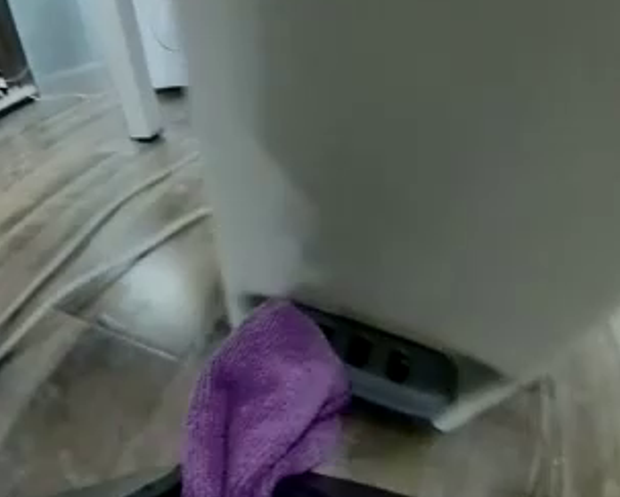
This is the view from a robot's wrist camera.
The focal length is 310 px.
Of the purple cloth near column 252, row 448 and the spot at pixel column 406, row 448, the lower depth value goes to the purple cloth near column 252, row 448.
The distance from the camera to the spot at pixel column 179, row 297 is 26 centimetres.
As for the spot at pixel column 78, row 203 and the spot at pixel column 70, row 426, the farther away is the spot at pixel column 78, row 203.
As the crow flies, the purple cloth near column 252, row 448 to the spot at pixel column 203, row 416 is 2 centimetres.
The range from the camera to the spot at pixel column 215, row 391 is 9 centimetres.
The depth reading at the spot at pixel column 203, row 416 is 8 centimetres.
